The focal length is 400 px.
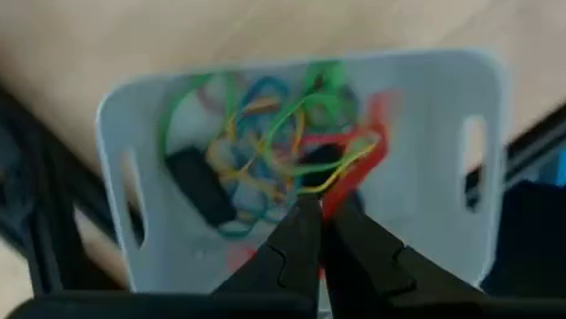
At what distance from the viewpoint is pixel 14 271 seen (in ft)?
0.962

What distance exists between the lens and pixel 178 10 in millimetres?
240

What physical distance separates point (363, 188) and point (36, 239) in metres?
0.207

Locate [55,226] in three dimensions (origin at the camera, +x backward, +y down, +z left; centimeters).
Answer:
(-21.3, 3.6, 12.4)

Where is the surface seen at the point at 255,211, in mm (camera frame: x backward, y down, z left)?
(-281, 36, 20)

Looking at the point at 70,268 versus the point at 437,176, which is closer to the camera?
the point at 70,268

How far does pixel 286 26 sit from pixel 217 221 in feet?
0.446

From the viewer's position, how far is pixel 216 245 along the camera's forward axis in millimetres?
283

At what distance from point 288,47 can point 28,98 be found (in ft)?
0.567

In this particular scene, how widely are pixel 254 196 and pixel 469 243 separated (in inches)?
5.39

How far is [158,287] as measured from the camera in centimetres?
22.8

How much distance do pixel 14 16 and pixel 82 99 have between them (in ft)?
0.207

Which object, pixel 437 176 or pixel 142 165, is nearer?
pixel 142 165

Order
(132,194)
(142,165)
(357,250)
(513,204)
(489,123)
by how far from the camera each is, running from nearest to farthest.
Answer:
1. (357,250)
2. (489,123)
3. (142,165)
4. (132,194)
5. (513,204)

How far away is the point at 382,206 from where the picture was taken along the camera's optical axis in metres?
0.294

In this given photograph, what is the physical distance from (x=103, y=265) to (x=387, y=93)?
0.792 feet

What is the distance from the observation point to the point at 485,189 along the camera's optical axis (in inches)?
8.40

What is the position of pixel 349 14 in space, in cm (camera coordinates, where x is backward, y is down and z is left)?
(-24.9, -9.2, -4.2)

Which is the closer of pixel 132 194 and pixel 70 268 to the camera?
pixel 70 268

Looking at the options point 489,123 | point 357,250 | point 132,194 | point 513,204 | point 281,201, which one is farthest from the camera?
point 513,204

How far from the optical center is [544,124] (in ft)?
0.938

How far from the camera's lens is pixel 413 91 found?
0.267m

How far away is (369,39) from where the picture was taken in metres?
0.256
